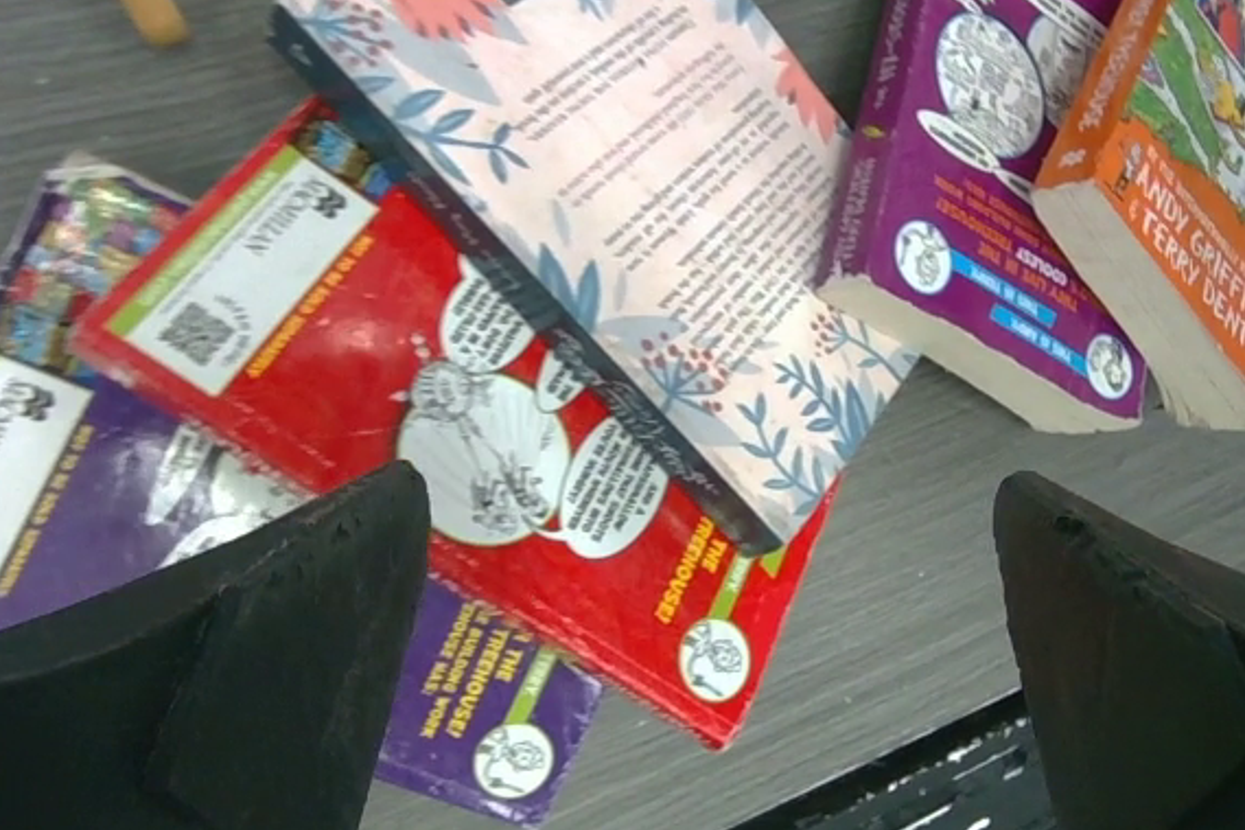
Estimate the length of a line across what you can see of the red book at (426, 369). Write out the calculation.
True size ≈ 19.4 cm
Opposite edges: (185, 221), (792, 595)
Size in pixels = √((792 − 185)² + (595 − 221)²) = 713 px
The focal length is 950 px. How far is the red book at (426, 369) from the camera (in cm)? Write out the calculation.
Depth = focal length × true size ÷ size in pixels = 950 × 19.4 ÷ 713 = 25.8 cm
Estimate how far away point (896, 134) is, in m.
0.29
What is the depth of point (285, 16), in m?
0.24
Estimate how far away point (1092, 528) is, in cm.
11.1
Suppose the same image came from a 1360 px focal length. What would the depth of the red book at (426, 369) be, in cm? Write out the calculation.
Depth = focal length × true size ÷ size in pixels = 1360 × 19.4 ÷ 713 = 37.0 cm
